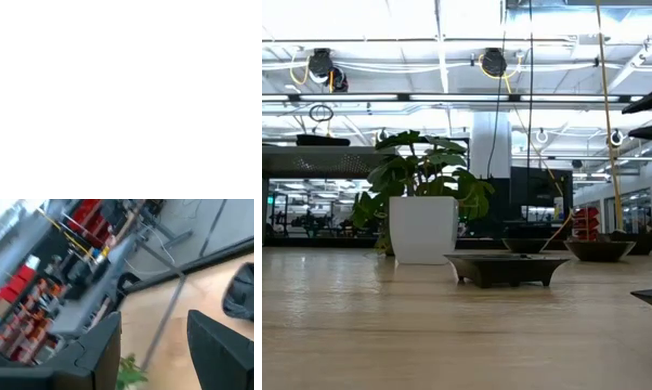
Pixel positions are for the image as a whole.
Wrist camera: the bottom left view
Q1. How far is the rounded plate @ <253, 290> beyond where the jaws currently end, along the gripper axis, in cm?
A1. Close to 18.2 centimeters.

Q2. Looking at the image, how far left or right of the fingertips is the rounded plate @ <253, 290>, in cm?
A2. About 14.8 centimeters right.

